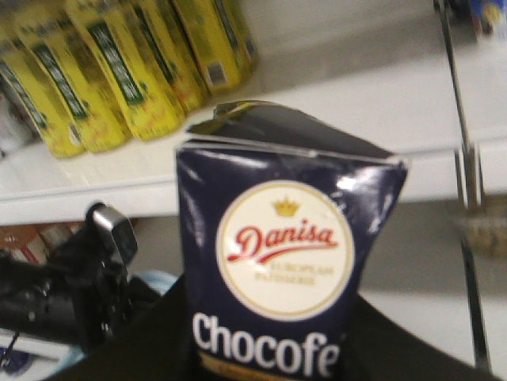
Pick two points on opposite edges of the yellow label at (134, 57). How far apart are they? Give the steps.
Actual size ≈ 5.8 cm
Edge pixels: (105, 73), (150, 49)
Apparent size = sqrt((150 - 105)^2 + (73 - 49)^2) = 51 px
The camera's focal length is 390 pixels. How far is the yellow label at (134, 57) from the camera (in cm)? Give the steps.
Distance = focal length * actual size / apparent size = 390 * 5.8 / 51 = 44.4 cm
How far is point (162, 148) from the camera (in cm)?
45.6
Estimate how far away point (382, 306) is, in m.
0.56
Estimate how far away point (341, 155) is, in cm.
7.2
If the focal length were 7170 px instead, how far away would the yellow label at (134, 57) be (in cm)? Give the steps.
Distance = focal length * actual size / apparent size = 7170 * 5.8 / 51 = 815.4 cm
